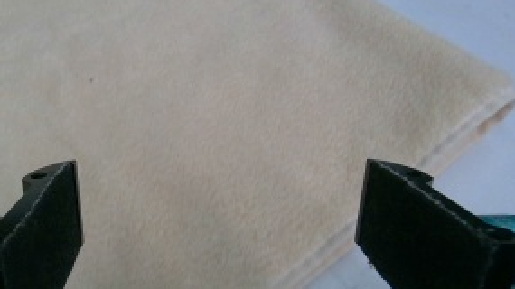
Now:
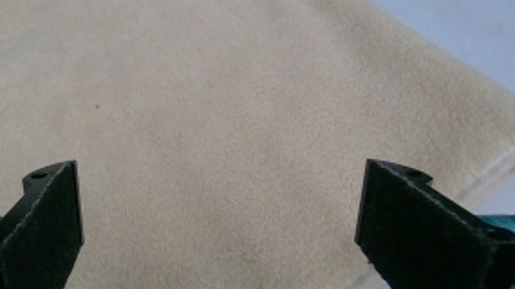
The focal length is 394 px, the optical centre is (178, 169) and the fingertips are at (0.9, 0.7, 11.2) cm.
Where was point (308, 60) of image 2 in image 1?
[291, 35]
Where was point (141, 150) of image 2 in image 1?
[135, 119]
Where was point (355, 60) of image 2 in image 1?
[335, 35]
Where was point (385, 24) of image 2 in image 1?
[362, 2]
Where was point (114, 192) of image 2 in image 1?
[111, 156]
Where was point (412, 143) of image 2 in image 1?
[390, 106]
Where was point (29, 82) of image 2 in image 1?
[23, 58]
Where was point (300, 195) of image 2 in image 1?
[289, 156]
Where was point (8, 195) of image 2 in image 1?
[6, 163]
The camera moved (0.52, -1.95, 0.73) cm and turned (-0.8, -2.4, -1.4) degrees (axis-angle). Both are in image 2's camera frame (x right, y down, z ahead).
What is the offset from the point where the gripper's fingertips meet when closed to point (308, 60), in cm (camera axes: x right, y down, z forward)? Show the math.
Match in image 1: (291, 35)
Lens distortion: small
Without the rotation = (291, 35) rotated by (0.8, 2.4, 1.4) degrees = (313, 30)
Disparity in y = 30 - 60 = -30 px
Pixels from centre = 30 - 169 = -139 px
Depth = (focal length · move down - pixels from centre · move ahead) / disparity = (394 · (-1.95) - (-139) · 0.73) / (-30) = (-768.3 - (-101.47)) / (-30) = -666.83 / (-30) = 22.2 cm
Right of the camera = (x - centre x) · depth / focal length = (308 - 178) · 22.2 / 394 = 7.3 cm
Down from the camera = (y - centre y) · depth / focal length = (60 - 169) · 22.2 / 394 = -6.1 cm
From the fingertips = (right, down, depth) - fingertips = (7.3, -6.1, 22.2) - (0.9, 0.7, 11.2) = (6.4, -6.8, 11.0) cm
Between the fingers? no
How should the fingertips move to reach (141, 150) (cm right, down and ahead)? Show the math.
Match in image 1: (135, 119)
Lens distortion: small
Without the rotation = (135, 119) rotated by (0.8, 2.4, 1.4) degrees = (153, 113)
Disparity in y = 113 - 150 = -37 px
Pixels from centre = 113 - 169 = -56 px
Depth = (focal length · move down - pixels from centre · move ahead) / disparity = (394 · (-1.95) - (-56) · 0.73) / (-37) = (-768.3 - (-40.88)) / (-37) = -727.42 / (-37) = 19.7 cm
Right of the camera = (x - centre x) · depth / focal length = (141 - 178) · 19.7 / 394 = -1.8 cm
Down from the camera = (y - centre y) · depth / focal length = (150 - 169) · 19.7 / 394 = -1.0 cm
From the fingertips = (right, down, depth) - fingertips = (-1.8, -1.0, 19.7) - (0.9, 0.7, 11.2) = (-2.7, -1.7, 8.5) cm
Between the fingers? no
